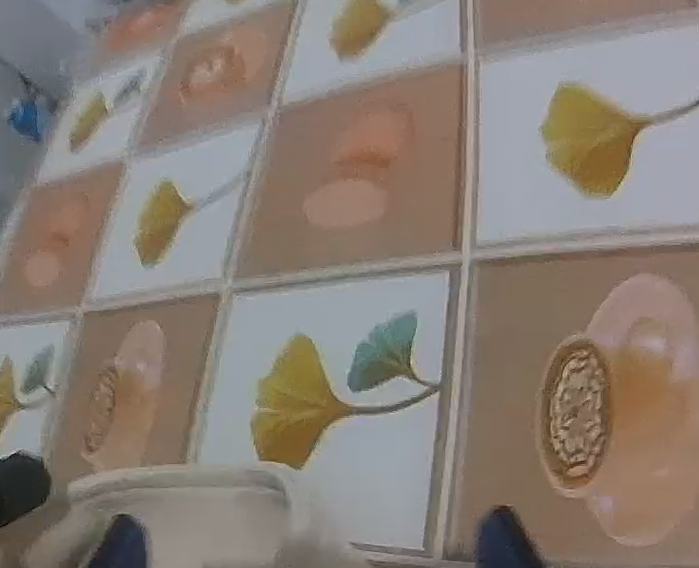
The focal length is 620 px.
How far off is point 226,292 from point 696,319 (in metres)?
0.166

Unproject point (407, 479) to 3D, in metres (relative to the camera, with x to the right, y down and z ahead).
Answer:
(0.017, 0.054, 0.165)

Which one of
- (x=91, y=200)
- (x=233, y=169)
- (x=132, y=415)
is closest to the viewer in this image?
(x=132, y=415)

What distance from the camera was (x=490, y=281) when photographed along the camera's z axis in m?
0.182

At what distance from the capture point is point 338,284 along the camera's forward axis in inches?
8.28

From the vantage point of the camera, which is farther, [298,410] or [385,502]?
[298,410]

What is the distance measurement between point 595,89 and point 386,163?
81 mm

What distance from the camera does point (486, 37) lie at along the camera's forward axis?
0.760 feet

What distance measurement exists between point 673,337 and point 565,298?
33mm

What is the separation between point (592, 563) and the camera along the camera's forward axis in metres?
0.131

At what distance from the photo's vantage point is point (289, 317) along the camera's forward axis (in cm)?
21.4

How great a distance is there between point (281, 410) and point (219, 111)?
170mm

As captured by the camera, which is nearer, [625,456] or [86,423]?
[625,456]

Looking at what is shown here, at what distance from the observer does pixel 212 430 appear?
0.681 feet

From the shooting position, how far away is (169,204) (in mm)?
283

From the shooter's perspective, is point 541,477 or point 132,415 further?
point 132,415

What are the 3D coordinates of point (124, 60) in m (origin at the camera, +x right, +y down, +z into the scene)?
(-0.150, -0.158, 0.385)

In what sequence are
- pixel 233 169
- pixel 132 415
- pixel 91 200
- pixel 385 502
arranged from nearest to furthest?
pixel 385 502
pixel 132 415
pixel 233 169
pixel 91 200

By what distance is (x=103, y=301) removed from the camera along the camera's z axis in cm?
27.5

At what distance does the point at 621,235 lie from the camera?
0.167m

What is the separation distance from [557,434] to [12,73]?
1849 millimetres

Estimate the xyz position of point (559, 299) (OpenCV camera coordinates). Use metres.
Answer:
(0.060, 0.003, 0.168)

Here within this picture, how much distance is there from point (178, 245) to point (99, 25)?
4.723 ft
